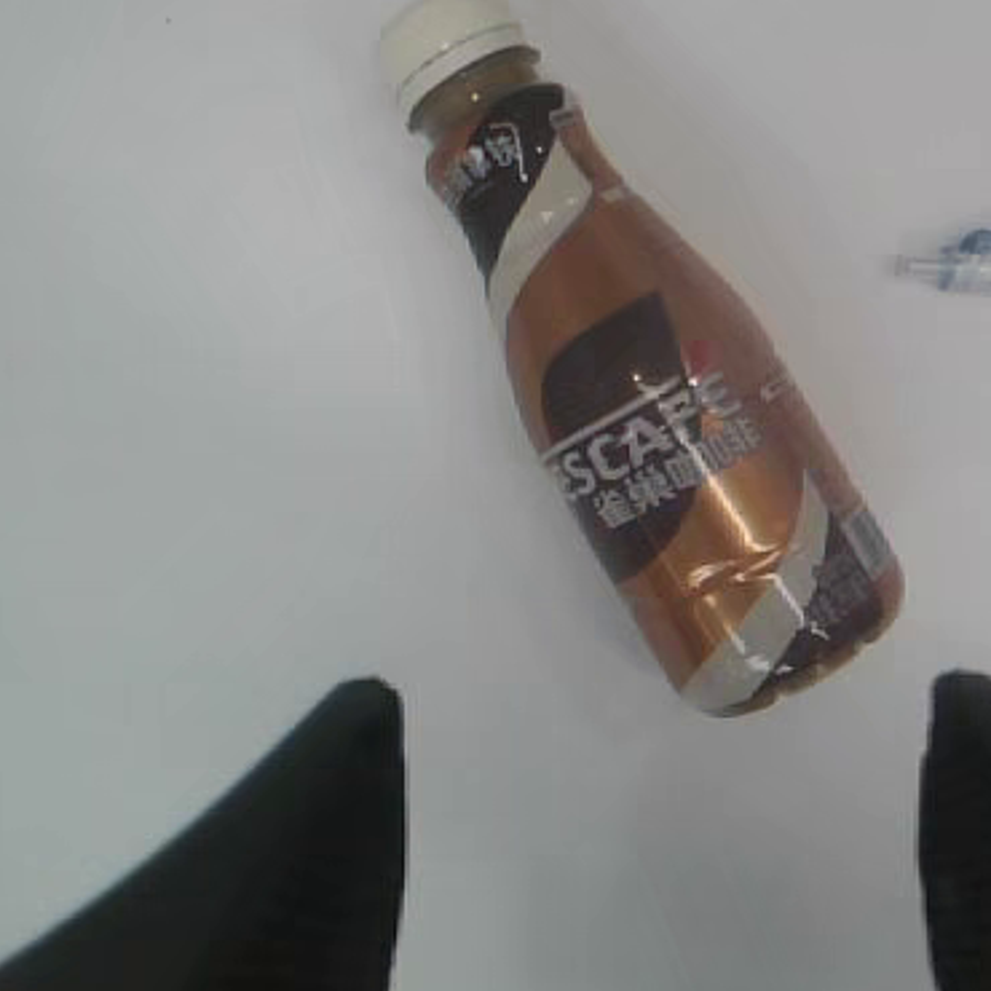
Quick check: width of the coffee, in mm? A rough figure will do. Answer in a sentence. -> I'd put it at 53mm.
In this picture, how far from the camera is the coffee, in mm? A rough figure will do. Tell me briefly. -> Depth: 268mm.
